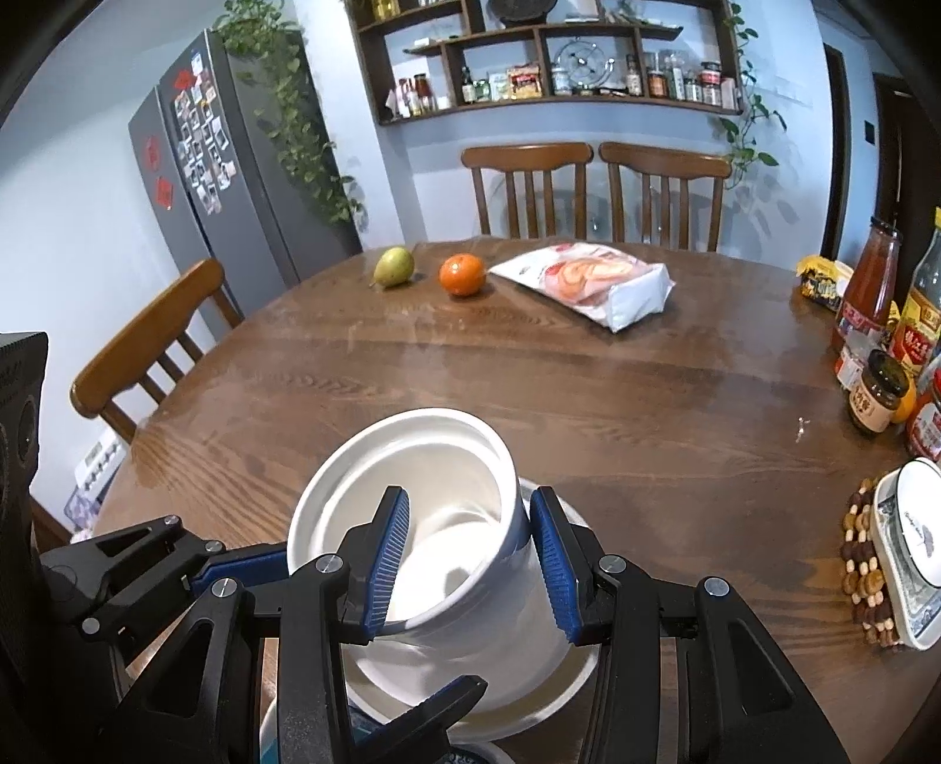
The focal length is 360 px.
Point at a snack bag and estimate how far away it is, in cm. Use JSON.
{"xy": [588, 282], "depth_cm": 34.0}
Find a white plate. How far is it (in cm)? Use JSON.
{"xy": [529, 700], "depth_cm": 10.7}
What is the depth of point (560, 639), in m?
0.12
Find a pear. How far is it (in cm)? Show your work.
Pixel: (392, 266)
Edge pixels: (373, 270), (415, 263)
Span in the image = sqrt((415 - 373)**2 + (270 - 263)**2) = 43 px
Real span ~ 6.2 cm
Depth = focal length * real span / span in the image = 360 * 6.2 / 43 = 51.9 cm
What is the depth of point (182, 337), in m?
0.56
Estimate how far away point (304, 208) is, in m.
1.14
